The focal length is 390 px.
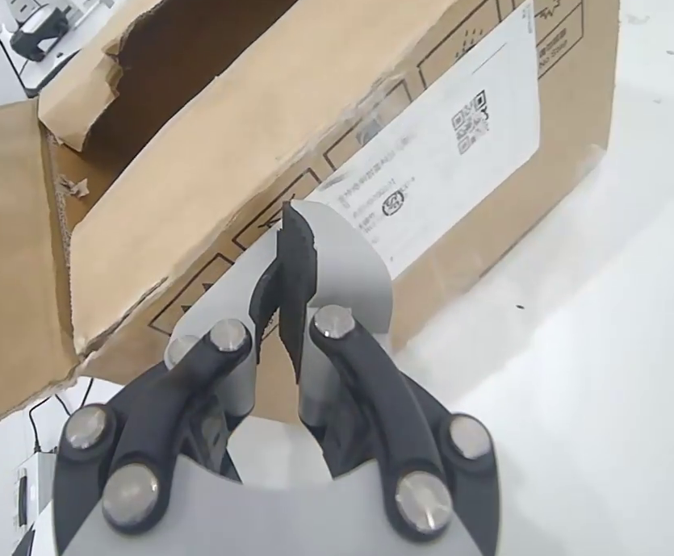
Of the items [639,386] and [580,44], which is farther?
[639,386]

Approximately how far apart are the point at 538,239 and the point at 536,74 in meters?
0.100

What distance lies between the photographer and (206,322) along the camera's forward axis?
90 millimetres

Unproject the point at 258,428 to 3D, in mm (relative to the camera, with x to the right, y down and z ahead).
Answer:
(-51, 94, 244)

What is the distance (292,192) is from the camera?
4.75 inches

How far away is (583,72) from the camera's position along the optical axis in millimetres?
166

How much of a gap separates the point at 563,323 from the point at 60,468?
8.44 inches

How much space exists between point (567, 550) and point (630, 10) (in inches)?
12.61

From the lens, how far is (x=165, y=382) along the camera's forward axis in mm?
73

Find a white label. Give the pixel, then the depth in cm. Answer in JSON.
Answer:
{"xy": [438, 160], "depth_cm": 14.9}

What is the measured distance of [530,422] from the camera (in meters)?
0.197

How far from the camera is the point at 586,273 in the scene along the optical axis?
0.211 metres

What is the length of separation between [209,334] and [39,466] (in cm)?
136.6

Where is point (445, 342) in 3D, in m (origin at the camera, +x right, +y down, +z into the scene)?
(0.057, 0.036, 0.226)

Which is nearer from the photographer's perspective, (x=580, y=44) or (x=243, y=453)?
(x=580, y=44)

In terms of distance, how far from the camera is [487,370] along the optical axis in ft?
0.697

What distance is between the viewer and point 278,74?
0.442ft

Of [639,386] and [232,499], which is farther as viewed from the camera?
[639,386]
